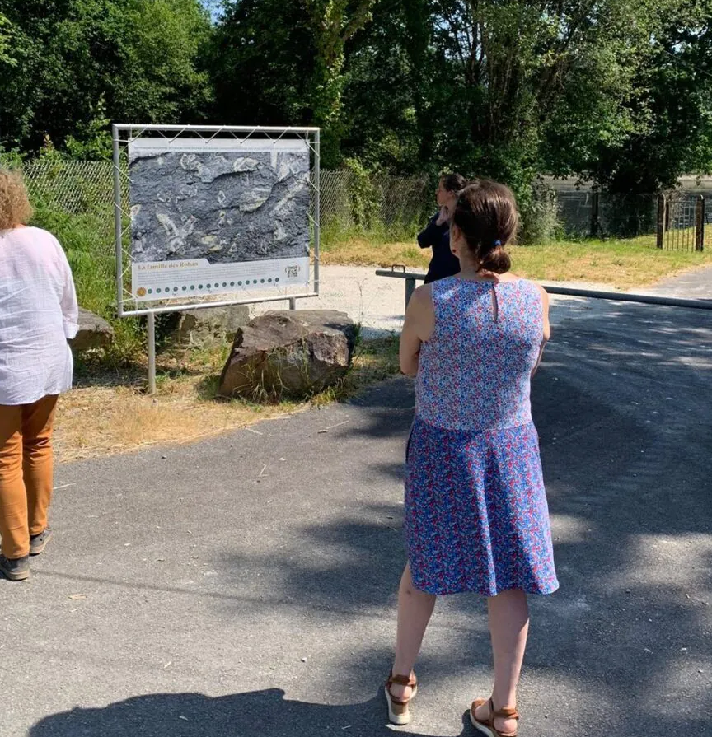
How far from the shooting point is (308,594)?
4.32 m

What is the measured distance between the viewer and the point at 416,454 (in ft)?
10.1

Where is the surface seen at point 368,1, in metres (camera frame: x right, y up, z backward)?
(0.30, 8.67, -23.73)

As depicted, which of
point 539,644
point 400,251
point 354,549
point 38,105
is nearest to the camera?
point 539,644

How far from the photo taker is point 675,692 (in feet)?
11.7

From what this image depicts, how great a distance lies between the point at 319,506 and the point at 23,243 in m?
2.10

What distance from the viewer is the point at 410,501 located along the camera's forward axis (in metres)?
3.12

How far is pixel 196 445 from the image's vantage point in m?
6.58

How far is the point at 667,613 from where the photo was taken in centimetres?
422

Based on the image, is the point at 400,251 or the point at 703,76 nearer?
the point at 400,251

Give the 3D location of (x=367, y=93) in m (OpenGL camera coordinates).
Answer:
(0.33, 7.62, -27.82)

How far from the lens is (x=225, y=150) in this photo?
8115mm

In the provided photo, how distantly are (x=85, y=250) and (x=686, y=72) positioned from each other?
25.6m

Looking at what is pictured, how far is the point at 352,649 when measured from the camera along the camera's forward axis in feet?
12.6

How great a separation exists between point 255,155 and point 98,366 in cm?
230

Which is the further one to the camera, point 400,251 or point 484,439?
point 400,251

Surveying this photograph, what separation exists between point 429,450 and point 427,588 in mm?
433

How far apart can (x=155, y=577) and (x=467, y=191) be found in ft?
7.96

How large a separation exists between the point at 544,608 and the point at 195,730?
5.47 feet

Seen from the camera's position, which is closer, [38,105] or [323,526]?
[323,526]

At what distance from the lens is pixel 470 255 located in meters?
3.01

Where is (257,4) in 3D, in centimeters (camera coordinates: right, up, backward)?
(-268, 988, -2725)

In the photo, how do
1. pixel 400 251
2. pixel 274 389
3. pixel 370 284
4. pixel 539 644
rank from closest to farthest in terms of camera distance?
pixel 539 644, pixel 274 389, pixel 370 284, pixel 400 251
